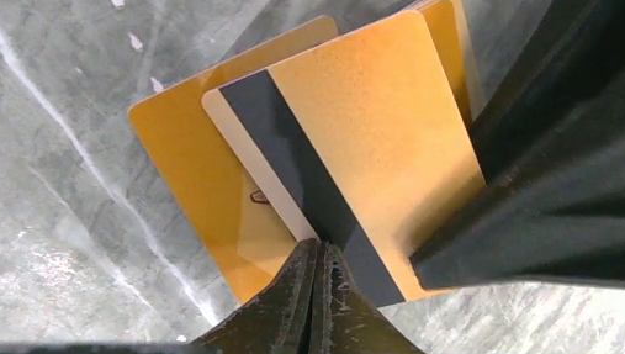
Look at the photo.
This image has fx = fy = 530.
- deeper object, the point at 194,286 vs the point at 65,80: the point at 194,286
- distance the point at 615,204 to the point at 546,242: 0.7 inches
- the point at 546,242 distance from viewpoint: 5.0 inches
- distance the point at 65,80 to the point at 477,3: 4.2 inches
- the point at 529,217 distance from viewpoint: 4.8 inches
